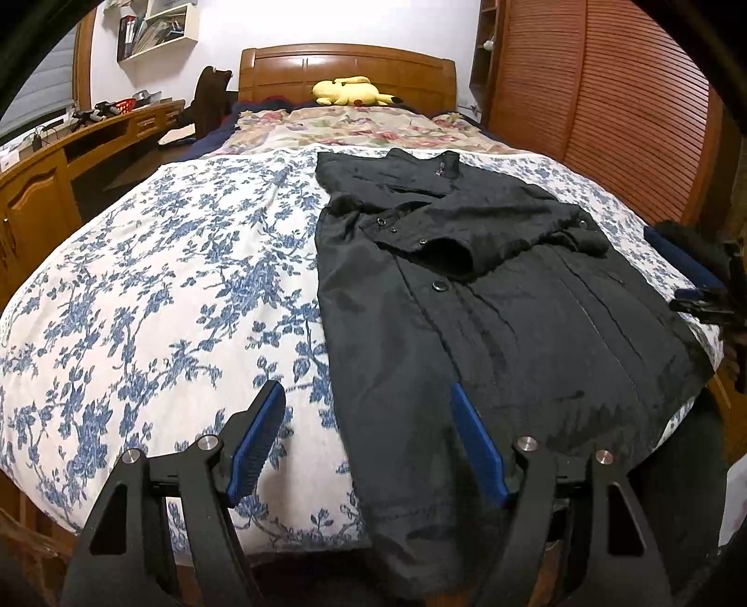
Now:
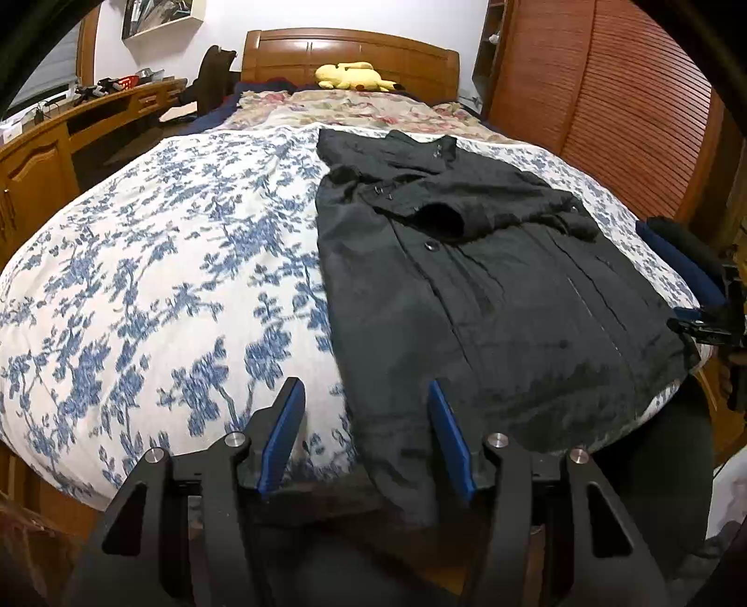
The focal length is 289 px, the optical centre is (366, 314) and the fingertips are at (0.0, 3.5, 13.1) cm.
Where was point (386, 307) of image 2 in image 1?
[392, 369]
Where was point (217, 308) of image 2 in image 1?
[216, 374]
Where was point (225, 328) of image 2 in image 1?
[225, 398]
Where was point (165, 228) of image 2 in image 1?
[161, 272]
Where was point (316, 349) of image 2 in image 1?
[320, 426]
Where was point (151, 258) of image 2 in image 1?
[147, 310]
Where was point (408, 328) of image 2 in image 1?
[416, 397]
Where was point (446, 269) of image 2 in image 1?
[455, 315]
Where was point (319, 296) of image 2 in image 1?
[321, 359]
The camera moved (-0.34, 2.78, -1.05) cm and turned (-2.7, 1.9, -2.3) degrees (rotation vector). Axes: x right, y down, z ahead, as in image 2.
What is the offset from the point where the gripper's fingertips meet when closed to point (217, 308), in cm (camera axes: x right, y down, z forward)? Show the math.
In image 1: (216, 374)
Lens distortion: too large to triangulate
Depth ≈ 16.0 cm
Right of the camera ≈ -9.1 cm
Down from the camera ≈ -0.3 cm
Offset = (right, down, depth) - fingertips = (-9.1, -0.3, 16.0) - (0.0, 3.5, 13.1) = (-9.1, -3.8, 2.9) cm
Between the fingers? no
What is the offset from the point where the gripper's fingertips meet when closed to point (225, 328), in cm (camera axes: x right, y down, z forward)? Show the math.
In image 1: (225, 398)
Lens distortion: too large to triangulate
Depth ≈ 14.8 cm
Right of the camera ≈ -7.9 cm
Down from the camera ≈ 0.8 cm
Offset = (right, down, depth) - fingertips = (-7.9, 0.8, 14.8) - (0.0, 3.5, 13.1) = (-7.9, -2.7, 1.7) cm
Between the fingers? no
